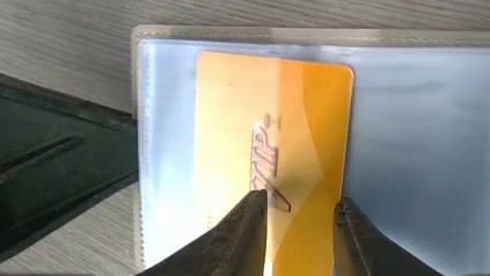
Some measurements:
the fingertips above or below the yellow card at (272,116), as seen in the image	below
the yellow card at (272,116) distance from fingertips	31 millimetres
